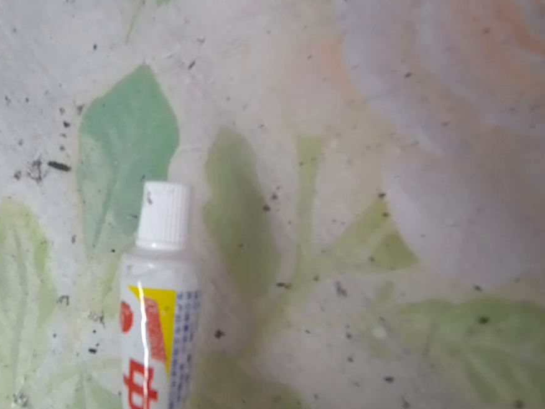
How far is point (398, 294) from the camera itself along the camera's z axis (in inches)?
4.91

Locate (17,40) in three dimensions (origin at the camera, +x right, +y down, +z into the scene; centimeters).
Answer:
(-7.5, -4.6, 11.3)

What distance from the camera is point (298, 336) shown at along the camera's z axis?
119 millimetres

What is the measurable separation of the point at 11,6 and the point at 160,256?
92 mm

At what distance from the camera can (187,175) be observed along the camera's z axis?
11.8 centimetres

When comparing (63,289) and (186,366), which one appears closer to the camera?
(186,366)

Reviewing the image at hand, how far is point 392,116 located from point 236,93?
42 millimetres

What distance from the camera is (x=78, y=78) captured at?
11.5cm

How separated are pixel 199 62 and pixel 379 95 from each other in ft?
0.16

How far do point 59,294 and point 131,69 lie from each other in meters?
0.07

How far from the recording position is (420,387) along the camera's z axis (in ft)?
0.41

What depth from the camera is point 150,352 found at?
77mm

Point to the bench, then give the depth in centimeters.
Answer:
(535,216), 13.2 centimeters

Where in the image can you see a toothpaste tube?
(157,321)

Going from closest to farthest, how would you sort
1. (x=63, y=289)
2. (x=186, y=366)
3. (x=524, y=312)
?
(x=186, y=366) < (x=63, y=289) < (x=524, y=312)

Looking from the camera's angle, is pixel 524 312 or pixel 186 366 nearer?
pixel 186 366

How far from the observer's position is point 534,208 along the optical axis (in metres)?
0.13

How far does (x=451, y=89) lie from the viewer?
0.13 metres

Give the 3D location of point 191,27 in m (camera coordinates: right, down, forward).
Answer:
(-0.024, -0.047, 0.122)
